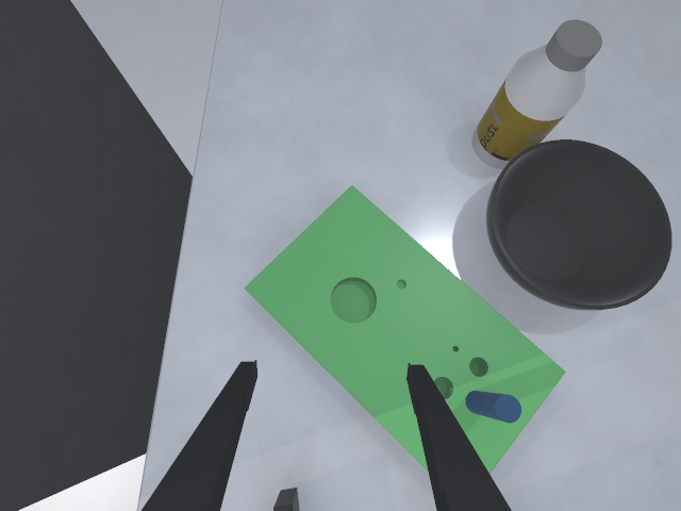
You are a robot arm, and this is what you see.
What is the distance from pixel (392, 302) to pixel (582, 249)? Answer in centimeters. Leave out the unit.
18.1
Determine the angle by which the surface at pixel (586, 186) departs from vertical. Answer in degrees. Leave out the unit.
39
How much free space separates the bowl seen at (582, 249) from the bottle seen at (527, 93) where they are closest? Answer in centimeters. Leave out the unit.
0.6
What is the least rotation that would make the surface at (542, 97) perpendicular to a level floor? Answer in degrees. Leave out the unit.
29
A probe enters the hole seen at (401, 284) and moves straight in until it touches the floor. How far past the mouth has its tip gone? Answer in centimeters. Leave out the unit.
0.4
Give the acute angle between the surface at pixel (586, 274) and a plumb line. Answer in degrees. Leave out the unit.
51
